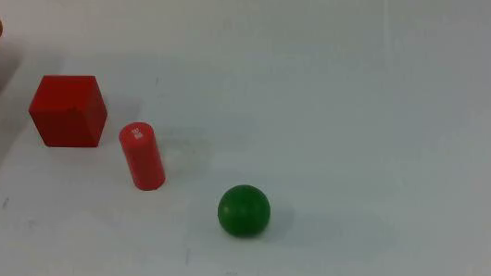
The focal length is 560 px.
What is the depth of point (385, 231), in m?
0.48
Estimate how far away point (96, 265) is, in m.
0.46
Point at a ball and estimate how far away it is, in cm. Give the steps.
Position in the image: (244, 207)
Edge pixels: (218, 211), (270, 211)
Size in the image = 270 - 218 = 52 px
Actual size ≈ 4.3 cm
Depth = focal length · actual size / size in the image = 560 · 4.3 / 52 = 46.3 cm
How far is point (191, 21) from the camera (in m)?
0.69
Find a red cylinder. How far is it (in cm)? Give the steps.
Position in the image: (137, 136)
Edge pixels: (127, 161), (158, 151)
Size in the image = √((158 - 127)² + (161 - 151)²) = 33 px
Actual size ≈ 2.7 cm
Depth = focal length · actual size / size in the image = 560 · 2.7 / 33 = 45.8 cm
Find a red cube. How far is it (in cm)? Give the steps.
Position in the image: (67, 110)
Edge pixels: (29, 111), (106, 111)
Size in the image = 106 - 29 = 77 px
Actual size ≈ 7.4 cm
Depth = focal length · actual size / size in the image = 560 · 7.4 / 77 = 53.8 cm
